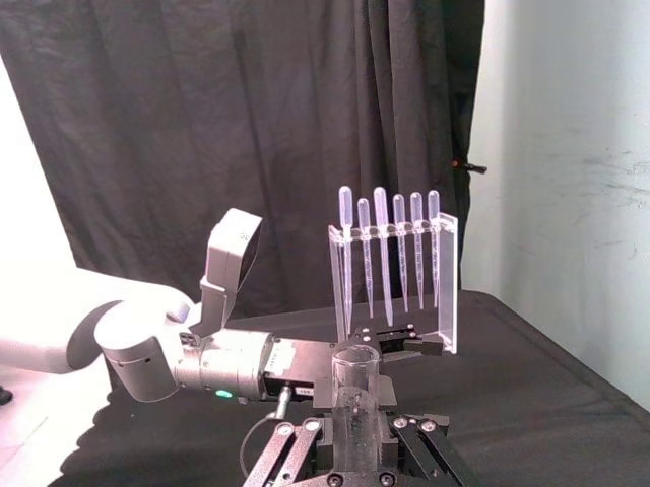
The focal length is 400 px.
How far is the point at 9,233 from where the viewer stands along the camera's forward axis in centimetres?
114.1

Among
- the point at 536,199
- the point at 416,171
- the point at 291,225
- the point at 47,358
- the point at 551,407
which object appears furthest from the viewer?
the point at 291,225

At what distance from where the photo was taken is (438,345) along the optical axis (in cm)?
35.2

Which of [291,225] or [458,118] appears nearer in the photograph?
[458,118]

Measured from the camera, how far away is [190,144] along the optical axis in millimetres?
1121

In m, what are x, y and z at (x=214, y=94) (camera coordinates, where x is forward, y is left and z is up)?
(1.088, 0.312, 0.424)

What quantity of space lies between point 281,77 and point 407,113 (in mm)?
447

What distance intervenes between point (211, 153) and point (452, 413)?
0.95 meters

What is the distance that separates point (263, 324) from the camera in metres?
0.71

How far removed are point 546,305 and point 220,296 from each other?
0.99 m

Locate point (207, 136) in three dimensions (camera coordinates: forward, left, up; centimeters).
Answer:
(111.6, 33.9, 31.8)

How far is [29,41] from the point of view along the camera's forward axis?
1031mm

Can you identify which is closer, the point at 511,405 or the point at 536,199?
the point at 511,405

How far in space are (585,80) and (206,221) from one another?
994 millimetres

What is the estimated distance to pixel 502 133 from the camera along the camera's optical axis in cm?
114.2

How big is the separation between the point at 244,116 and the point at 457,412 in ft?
3.08

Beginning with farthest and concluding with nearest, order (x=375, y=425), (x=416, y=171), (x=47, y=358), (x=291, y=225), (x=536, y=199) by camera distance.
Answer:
(x=291, y=225) > (x=536, y=199) > (x=416, y=171) > (x=47, y=358) > (x=375, y=425)

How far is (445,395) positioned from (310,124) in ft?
2.77

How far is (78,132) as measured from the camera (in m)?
1.10

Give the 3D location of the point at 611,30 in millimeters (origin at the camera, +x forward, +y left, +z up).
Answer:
(730, -521, 404)

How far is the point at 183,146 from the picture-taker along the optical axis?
1122 mm

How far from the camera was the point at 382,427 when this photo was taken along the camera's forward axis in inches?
5.74
